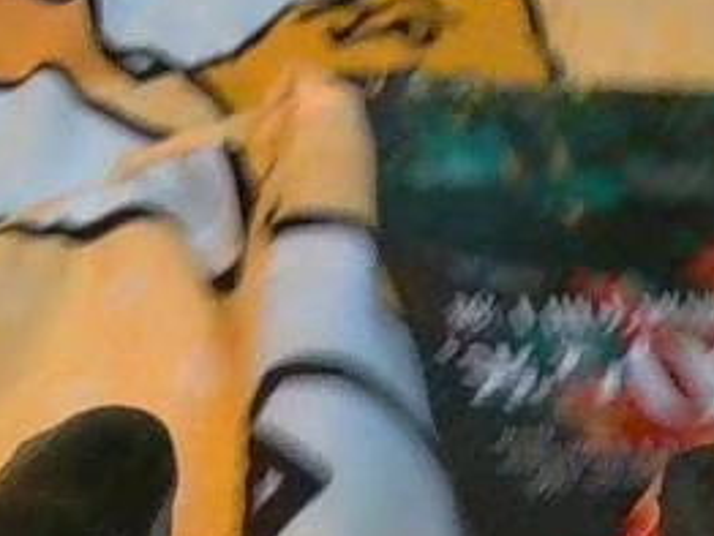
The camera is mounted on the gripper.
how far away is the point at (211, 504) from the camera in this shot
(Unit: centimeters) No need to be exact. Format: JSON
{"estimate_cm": 19}

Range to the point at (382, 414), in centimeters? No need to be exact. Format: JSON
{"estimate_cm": 18}

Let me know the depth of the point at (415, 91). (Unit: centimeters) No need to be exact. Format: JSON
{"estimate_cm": 31}

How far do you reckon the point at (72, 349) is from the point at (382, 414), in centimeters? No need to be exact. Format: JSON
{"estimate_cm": 7}

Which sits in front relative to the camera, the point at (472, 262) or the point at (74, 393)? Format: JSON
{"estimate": "point at (74, 393)"}

